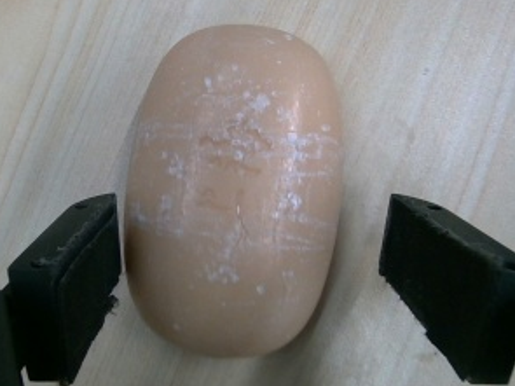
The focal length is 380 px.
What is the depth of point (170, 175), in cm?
9.6
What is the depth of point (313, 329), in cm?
11.8
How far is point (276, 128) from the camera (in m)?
0.10
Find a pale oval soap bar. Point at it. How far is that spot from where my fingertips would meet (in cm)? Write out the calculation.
Where the fingertips would meet: pixel (250, 219), depth ≈ 11.4 cm
Pale oval soap bar: pixel (233, 193), depth ≈ 9.4 cm
Forward = object depth − fingertip depth = 9.4 − 11.4 = -2.0 cm
Right of the fingertips ≈ -0.6 cm
Down from the fingertips ≈ -0.8 cm
Straight-line distance = √(forward² + right² + down²) = √((-2.0)² + (-0.6)² + (-0.8)²) = 2.2 cm
